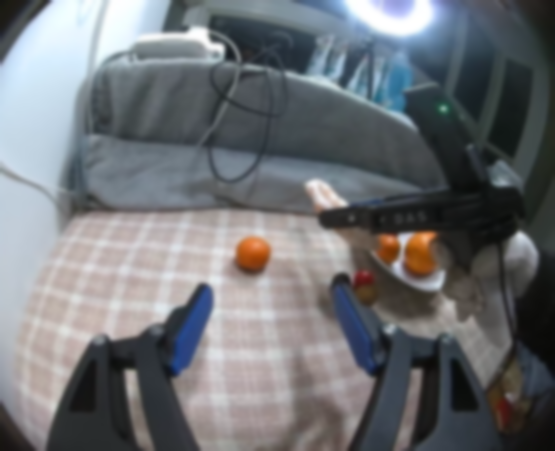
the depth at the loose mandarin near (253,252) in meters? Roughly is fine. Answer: 0.21 m.
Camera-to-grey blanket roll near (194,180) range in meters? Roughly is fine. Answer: 0.26 m.
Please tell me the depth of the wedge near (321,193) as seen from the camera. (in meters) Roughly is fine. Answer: 0.21 m.
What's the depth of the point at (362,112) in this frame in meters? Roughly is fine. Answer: 0.28 m.
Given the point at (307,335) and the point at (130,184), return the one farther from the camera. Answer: The point at (130,184).
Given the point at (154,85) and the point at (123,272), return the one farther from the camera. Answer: The point at (154,85).
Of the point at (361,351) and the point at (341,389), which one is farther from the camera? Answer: The point at (341,389).
